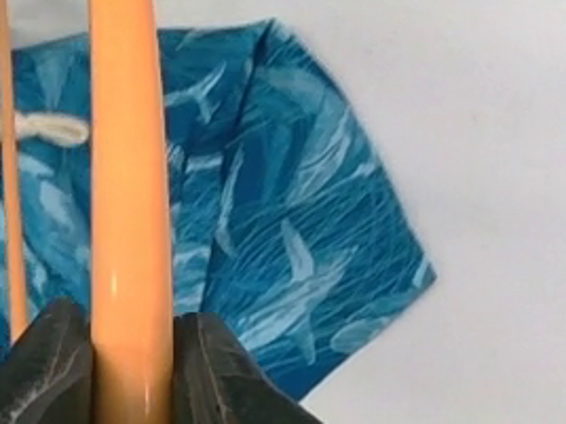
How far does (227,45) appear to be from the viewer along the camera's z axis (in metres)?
0.446

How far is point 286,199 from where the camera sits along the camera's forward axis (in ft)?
1.481

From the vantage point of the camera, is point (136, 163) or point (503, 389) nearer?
point (136, 163)

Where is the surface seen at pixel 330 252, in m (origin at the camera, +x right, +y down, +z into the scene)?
(0.022, 0.020, 0.459)

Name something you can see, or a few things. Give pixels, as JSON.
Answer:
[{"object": "thin orange hanger", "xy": [119, 85]}]

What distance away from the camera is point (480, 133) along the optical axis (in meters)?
0.488

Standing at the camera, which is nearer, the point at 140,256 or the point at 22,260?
the point at 140,256

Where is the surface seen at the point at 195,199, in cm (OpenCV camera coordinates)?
(-4.4, -0.6, 44.3)

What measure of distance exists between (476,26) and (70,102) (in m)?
0.217

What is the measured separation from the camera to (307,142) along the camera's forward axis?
0.452 meters

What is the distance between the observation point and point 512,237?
482mm

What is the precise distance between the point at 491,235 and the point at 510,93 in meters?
0.075

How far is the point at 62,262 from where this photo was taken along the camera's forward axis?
391 millimetres

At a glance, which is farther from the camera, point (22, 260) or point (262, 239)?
point (262, 239)

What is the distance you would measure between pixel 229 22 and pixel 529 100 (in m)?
0.161

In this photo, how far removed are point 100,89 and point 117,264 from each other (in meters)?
0.029

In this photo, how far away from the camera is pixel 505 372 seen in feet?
1.545

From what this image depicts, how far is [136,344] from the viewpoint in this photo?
0.116 metres
